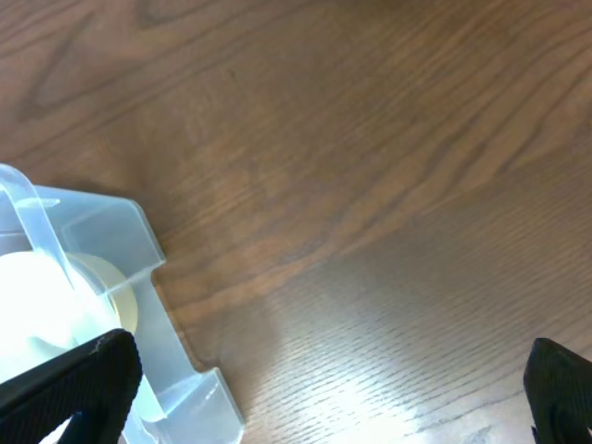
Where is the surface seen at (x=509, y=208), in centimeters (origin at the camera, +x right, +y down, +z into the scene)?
(16.8, -1.0, 30.5)

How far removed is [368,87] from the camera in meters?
0.320

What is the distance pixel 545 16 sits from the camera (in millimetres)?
291

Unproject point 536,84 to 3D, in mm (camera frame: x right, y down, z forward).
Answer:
(185, -106, 295)

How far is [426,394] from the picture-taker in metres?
0.329

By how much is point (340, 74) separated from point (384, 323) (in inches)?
8.15

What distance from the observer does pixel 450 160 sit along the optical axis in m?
0.311

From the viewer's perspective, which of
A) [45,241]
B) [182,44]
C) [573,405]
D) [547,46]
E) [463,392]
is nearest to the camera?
[573,405]

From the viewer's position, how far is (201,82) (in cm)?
34.6

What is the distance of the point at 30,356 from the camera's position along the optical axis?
1.154ft

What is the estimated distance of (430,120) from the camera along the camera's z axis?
31.2 centimetres

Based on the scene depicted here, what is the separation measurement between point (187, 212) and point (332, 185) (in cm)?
12.8

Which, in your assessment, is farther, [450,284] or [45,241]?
[450,284]

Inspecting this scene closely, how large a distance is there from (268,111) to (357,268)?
0.489 feet

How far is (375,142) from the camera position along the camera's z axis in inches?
12.67

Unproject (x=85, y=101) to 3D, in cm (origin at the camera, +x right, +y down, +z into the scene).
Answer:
(-18.4, -10.6, 36.8)

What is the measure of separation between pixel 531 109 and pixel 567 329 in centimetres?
17.6

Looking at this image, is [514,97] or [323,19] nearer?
[514,97]

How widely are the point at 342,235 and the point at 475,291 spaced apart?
11.6 cm

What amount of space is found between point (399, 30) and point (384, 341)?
0.251 m

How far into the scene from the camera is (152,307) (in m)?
0.359

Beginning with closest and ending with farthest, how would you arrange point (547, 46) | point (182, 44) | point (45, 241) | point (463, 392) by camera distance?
point (45, 241), point (547, 46), point (463, 392), point (182, 44)

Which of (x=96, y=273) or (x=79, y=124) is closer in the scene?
(x=96, y=273)
